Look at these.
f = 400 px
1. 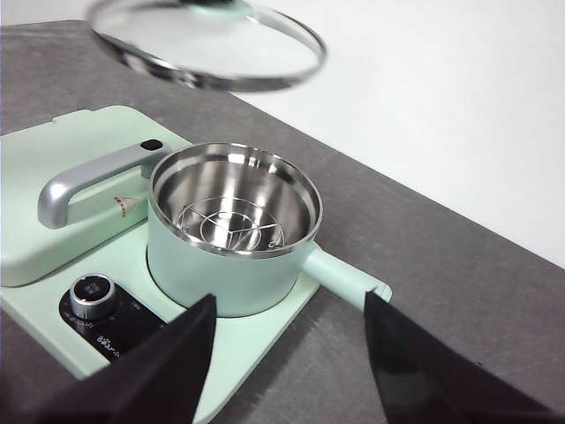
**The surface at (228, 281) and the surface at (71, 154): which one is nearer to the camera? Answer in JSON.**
{"answer": "surface at (228, 281)"}

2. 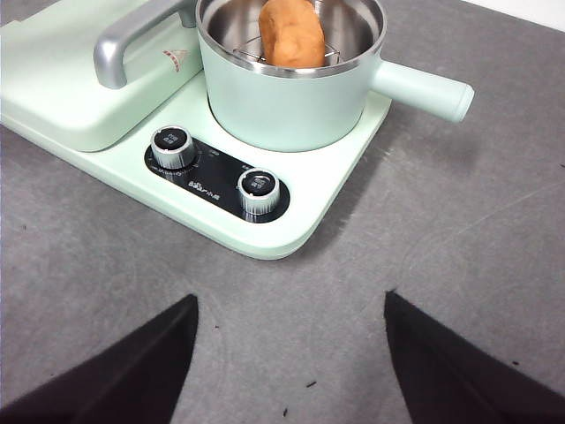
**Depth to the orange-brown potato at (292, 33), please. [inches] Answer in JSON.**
{"answer_in": 12.7}

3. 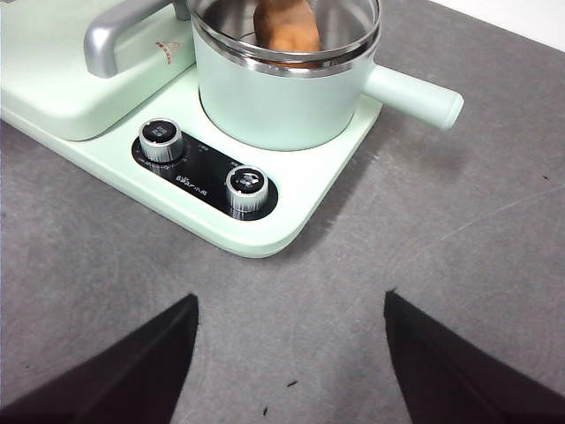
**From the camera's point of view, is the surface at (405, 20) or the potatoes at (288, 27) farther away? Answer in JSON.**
{"answer": "surface at (405, 20)"}

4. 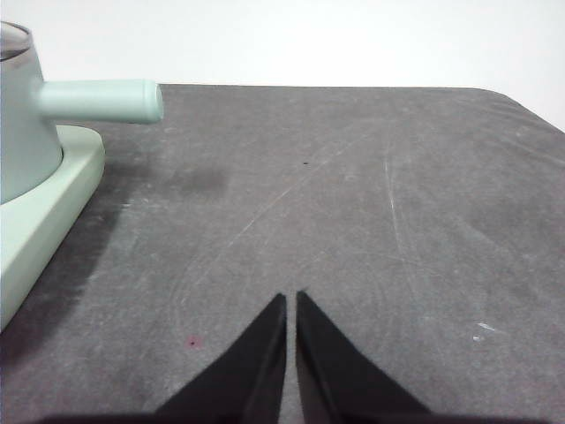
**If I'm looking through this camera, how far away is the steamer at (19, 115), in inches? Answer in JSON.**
{"answer_in": 10.4}

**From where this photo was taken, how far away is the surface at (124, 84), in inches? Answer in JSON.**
{"answer_in": 11.1}

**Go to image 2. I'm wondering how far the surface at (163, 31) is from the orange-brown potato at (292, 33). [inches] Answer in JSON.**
{"answer_in": 5.2}

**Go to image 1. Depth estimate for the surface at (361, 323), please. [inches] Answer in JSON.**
{"answer_in": 18.2}

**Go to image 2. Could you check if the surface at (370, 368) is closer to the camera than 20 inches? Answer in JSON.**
{"answer": true}

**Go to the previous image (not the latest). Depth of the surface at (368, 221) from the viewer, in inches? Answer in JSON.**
{"answer_in": 15.5}

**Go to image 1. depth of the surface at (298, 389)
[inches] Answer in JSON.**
{"answer_in": 15.1}

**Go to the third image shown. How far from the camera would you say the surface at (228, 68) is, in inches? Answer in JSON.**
{"answer_in": 11.9}

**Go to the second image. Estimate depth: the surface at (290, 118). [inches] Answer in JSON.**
{"answer_in": 12.8}

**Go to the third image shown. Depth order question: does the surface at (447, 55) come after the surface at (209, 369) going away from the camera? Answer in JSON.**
{"answer": true}

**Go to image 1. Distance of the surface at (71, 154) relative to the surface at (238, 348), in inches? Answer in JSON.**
{"answer_in": 10.7}

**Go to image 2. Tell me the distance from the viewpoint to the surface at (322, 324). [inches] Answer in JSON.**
{"answer_in": 12.9}

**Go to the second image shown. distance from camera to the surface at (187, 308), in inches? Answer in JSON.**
{"answer_in": 4.4}

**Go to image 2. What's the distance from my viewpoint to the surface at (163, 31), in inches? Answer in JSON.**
{"answer_in": 14.8}

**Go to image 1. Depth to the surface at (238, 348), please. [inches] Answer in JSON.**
{"answer_in": 13.3}

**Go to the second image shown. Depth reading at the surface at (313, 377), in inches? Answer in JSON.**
{"answer_in": 12.0}

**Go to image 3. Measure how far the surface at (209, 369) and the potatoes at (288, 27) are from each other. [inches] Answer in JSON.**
{"answer_in": 10.8}

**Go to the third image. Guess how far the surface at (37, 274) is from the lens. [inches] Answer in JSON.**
{"answer_in": 12.8}

